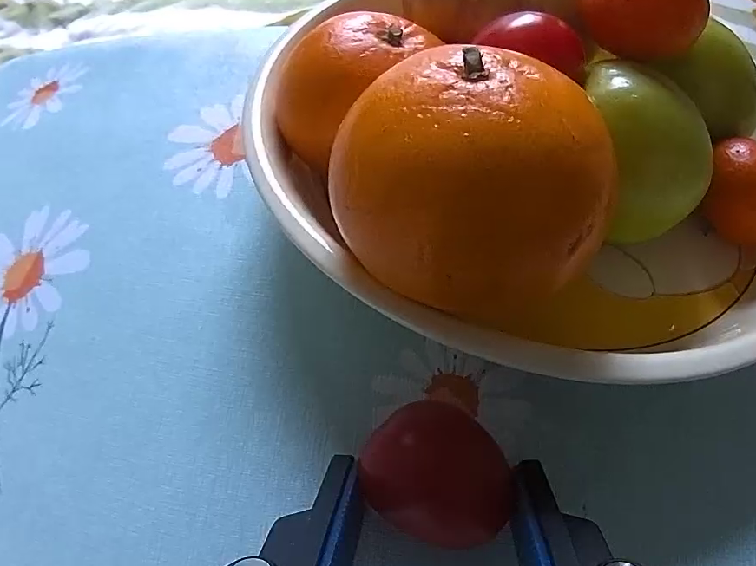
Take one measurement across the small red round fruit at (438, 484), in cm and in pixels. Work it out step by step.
Real size ≈ 3.4 cm
Opposite edges: (406, 404), (464, 548)
Apparent size = √((464 − 406)² + (548 − 404)²) = 155 px
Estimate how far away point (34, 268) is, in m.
0.154
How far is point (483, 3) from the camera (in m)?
0.137
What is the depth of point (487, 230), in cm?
8.9
